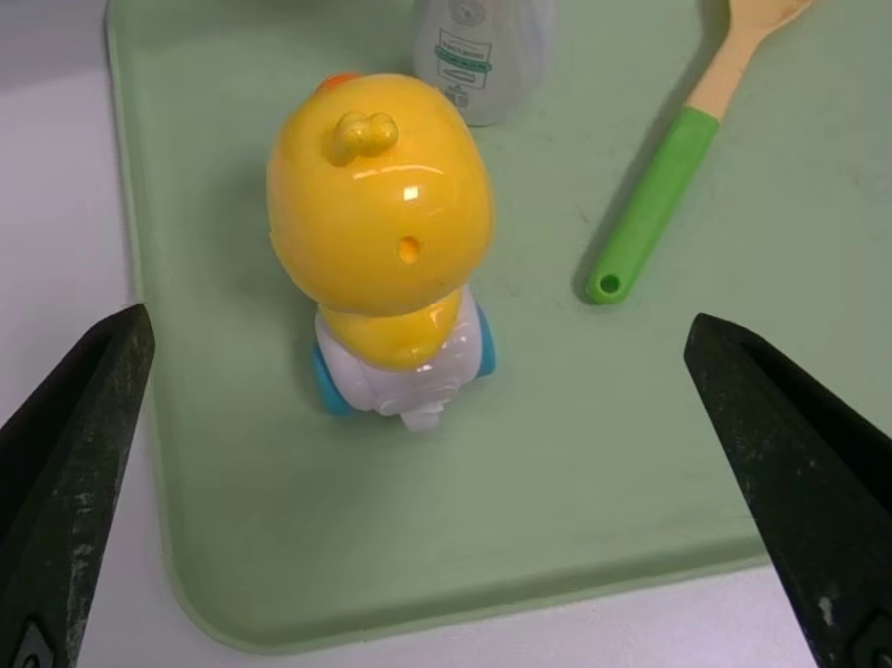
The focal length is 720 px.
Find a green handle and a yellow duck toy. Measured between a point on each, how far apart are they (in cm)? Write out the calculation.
Green handle: at (679, 156), depth ~ 24.5 cm
Yellow duck toy: at (380, 196), depth ~ 13.7 cm
Offset across the image ~ 11.1 cm
Depth offset = 24.5 - 13.7 = 10.8 cm
Straight-line distance = sqrt(offset across the image**2 + depth offset**2) = sqrt(11.1**2 + 10.8**2) = 15.5 cm
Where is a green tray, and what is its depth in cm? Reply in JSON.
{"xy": [872, 235], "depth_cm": 24.8}
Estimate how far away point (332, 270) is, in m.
0.147
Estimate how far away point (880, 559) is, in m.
0.076
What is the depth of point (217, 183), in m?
0.267
